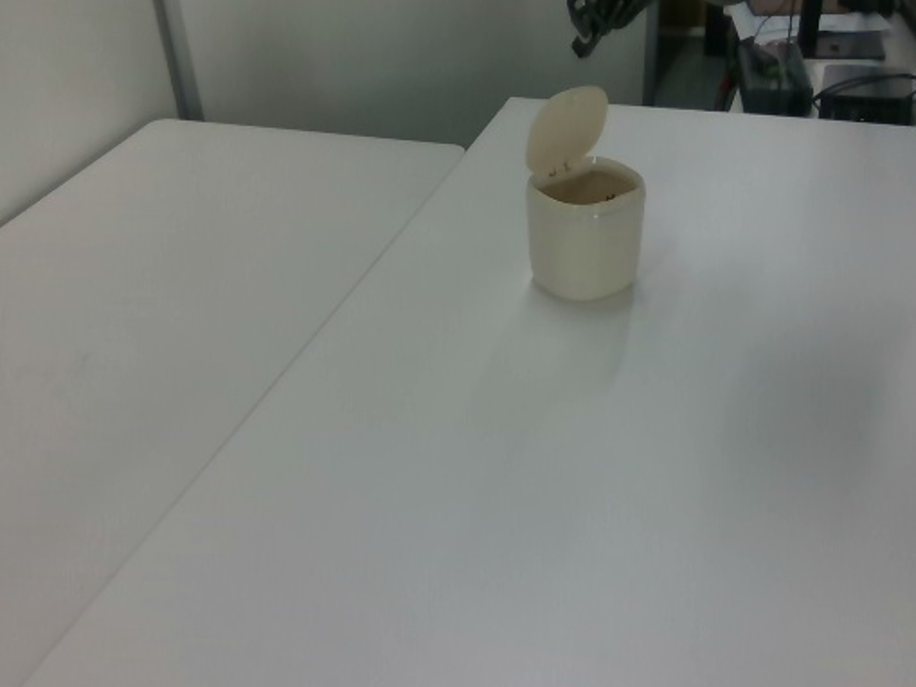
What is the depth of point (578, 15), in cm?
121.1
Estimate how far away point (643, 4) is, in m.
1.267
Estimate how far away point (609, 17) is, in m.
1.236
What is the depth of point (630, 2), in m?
1.233
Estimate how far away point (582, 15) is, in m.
1.207
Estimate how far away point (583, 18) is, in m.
1.217
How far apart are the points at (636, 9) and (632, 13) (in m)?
0.006
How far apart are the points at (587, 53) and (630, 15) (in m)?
0.065
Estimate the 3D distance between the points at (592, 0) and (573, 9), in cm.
2.3
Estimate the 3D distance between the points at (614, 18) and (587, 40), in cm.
4.1
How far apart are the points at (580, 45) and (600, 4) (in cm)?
8.2
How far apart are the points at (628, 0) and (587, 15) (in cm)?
5.8
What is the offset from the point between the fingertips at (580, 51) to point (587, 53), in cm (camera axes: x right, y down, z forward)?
0.7, 0.6, -1.1
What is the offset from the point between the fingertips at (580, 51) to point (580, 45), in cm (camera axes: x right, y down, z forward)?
-0.3, 0.1, -2.4
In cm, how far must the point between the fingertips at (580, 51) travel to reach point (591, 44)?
2.9
